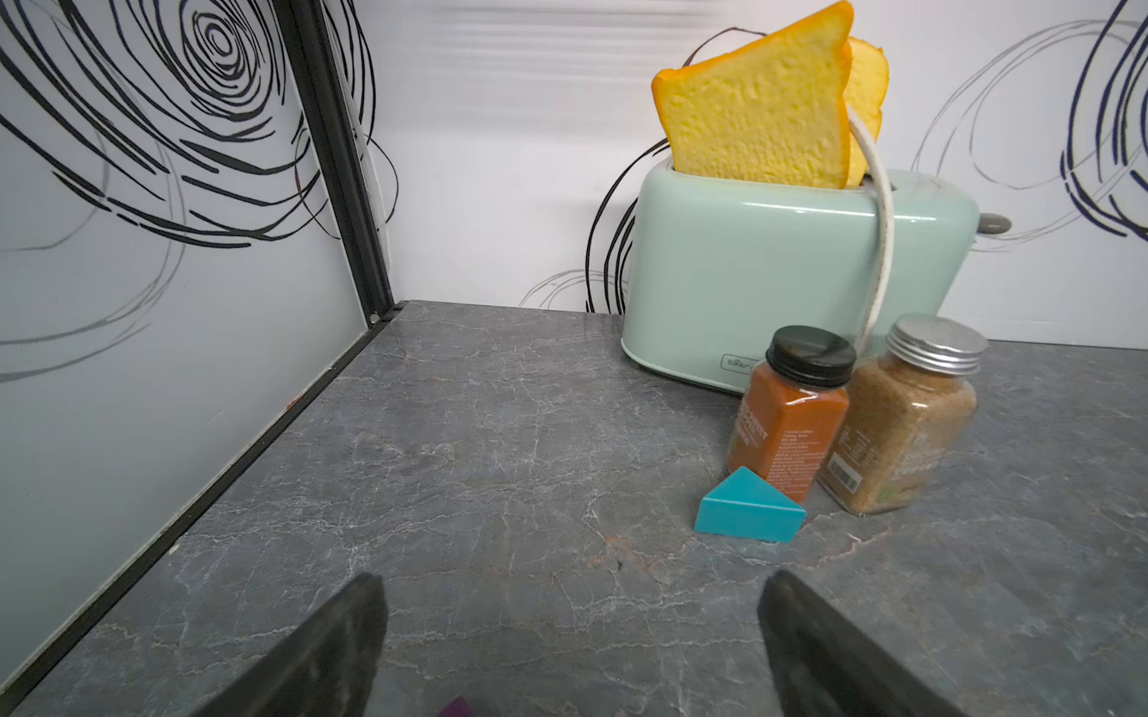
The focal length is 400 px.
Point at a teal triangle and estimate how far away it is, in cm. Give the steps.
Location: (747, 509)
Opposite edges: (704, 497), (804, 510)
Span in the image = √((804 - 704)² + (510 - 497)²) = 101 px
Real span ≈ 5.6 cm
Distance = focal length × real span / span in the image = 400 × 5.6 / 101 = 22.2 cm
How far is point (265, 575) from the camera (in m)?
0.226
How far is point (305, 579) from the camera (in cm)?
22.5
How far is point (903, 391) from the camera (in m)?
0.219
